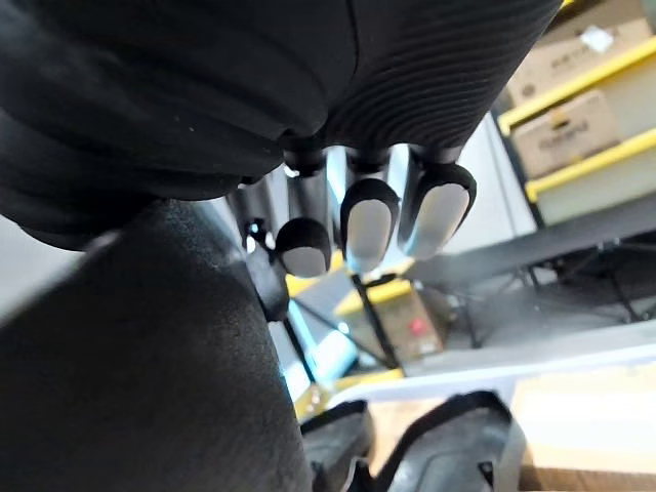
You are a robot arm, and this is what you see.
Prompt: Now determine: the spot at 77,259 or the spot at 439,166, which is farther from the camera?
Response: The farther one is the spot at 439,166.

Prompt: I'd like the distance from the camera to the spot at 218,384. (in centimeters)
Response: Maybe 6.2 cm.

Prompt: What's the depth of the spot at 523,381 in this frame in centimeters?
Response: 38.3 cm from the camera.

Prompt: Need the closer of the spot at 585,368 and the spot at 362,87 to the camera.
Response: The spot at 362,87 is nearer.

Prompt: Could you estimate how far the spot at 114,177 is from the camera in centimeters?
Response: I'd estimate 6.6 cm.

